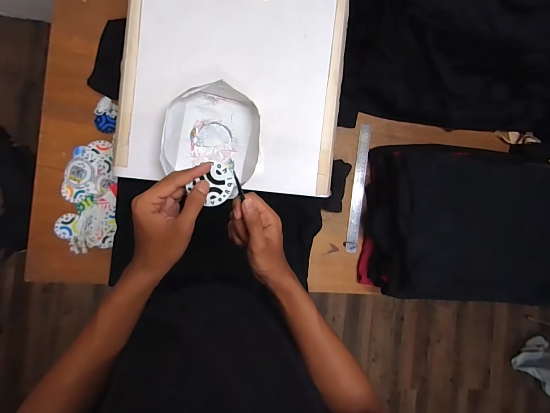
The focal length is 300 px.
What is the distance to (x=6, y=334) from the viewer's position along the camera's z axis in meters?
1.360

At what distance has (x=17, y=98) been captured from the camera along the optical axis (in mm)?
1380

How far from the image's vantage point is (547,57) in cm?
58.0

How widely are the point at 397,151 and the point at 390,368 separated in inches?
56.78

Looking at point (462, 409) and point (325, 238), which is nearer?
point (325, 238)

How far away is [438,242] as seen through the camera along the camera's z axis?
703mm

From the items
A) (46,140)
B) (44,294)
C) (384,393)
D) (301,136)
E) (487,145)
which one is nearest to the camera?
(301,136)

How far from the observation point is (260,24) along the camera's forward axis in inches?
21.95

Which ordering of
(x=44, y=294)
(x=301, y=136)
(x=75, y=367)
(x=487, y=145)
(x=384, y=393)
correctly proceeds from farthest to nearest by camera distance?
(x=384, y=393) → (x=44, y=294) → (x=487, y=145) → (x=301, y=136) → (x=75, y=367)

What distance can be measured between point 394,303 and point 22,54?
2193 millimetres

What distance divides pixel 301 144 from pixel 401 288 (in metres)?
0.398

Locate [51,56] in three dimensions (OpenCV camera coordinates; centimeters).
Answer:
(-49.0, -33.0, 65.1)

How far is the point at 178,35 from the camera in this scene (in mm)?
537

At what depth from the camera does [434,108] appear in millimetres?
709

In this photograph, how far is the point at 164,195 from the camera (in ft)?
1.176

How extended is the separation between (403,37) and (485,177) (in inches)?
14.60

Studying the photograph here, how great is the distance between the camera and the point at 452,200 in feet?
2.342

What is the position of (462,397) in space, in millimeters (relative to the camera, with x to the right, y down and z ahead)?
(1052, 1067, 1754)

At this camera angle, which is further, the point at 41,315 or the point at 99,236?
the point at 41,315

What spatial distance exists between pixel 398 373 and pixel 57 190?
181.6cm

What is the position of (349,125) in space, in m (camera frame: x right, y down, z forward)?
(0.192, -0.209, 0.773)

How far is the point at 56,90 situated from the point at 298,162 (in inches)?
21.47

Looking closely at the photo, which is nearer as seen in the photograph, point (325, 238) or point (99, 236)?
point (99, 236)
